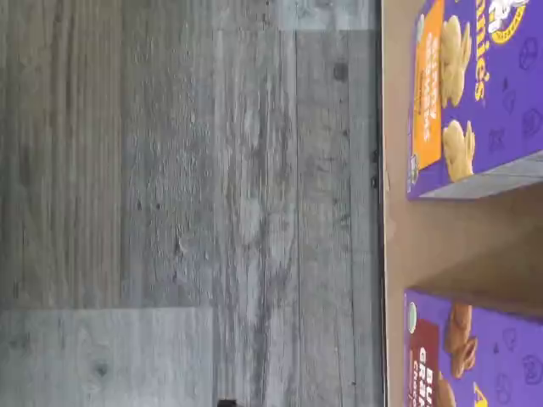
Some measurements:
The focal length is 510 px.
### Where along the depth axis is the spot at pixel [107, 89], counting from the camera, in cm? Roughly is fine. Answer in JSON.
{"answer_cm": 46}

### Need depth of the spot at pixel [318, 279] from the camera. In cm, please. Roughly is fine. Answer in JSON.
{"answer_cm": 45}

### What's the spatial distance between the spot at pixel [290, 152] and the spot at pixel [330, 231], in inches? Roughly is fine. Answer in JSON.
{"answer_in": 3}

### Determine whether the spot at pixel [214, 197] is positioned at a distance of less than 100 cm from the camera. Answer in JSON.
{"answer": true}

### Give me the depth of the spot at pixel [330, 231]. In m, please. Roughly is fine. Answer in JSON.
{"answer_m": 0.45}

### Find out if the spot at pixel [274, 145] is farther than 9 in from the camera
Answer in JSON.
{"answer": true}

